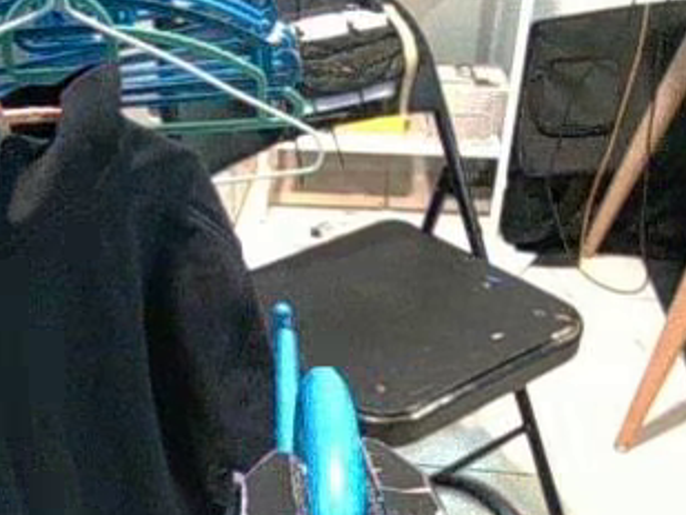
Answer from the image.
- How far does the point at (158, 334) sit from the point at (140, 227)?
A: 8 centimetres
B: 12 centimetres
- A
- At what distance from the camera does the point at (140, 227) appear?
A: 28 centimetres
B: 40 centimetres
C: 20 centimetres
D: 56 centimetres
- D
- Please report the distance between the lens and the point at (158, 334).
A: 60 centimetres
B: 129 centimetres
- A
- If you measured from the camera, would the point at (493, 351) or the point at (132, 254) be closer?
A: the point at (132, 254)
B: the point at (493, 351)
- A
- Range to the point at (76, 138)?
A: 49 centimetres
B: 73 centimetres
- A
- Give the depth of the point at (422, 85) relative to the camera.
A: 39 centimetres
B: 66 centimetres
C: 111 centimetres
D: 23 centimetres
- C
